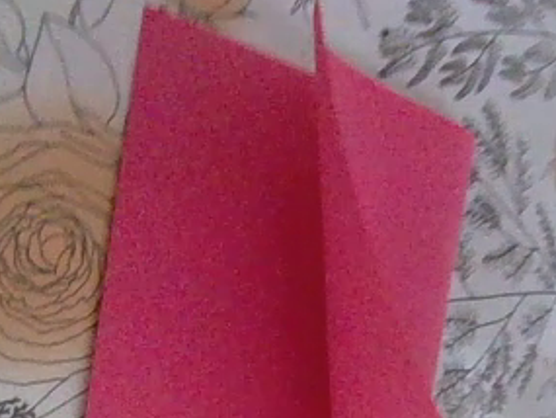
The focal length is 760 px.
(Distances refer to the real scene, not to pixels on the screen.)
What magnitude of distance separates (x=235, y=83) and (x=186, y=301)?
0.135ft

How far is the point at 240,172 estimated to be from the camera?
5.75 inches

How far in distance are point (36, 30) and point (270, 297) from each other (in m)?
0.062

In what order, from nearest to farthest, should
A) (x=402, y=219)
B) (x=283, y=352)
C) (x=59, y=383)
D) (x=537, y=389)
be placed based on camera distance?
(x=59, y=383), (x=283, y=352), (x=402, y=219), (x=537, y=389)

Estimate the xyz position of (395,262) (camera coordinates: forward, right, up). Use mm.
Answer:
(179, 28, -13)

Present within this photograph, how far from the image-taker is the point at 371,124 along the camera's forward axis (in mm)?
172

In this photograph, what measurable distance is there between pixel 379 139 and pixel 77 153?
71mm

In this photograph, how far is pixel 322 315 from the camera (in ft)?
0.525

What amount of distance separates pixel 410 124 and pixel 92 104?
0.079 meters

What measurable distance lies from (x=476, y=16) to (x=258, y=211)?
0.291 feet

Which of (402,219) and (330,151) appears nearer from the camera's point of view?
(330,151)

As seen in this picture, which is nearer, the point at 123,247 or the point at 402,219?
the point at 123,247

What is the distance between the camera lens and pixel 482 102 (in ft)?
0.659

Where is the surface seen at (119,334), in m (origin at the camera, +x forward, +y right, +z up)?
(0.134, -0.026, -0.022)

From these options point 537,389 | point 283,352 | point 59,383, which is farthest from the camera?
point 537,389

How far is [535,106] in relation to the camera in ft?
0.714

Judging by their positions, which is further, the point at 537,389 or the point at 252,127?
the point at 537,389

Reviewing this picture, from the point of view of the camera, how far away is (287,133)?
0.152 m

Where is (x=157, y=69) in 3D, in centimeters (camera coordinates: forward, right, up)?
(13.7, -2.0, 2.3)

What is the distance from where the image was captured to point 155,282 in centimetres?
13.7

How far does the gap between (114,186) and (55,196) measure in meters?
0.010

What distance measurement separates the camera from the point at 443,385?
19.6cm

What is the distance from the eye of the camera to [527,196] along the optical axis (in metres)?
0.217
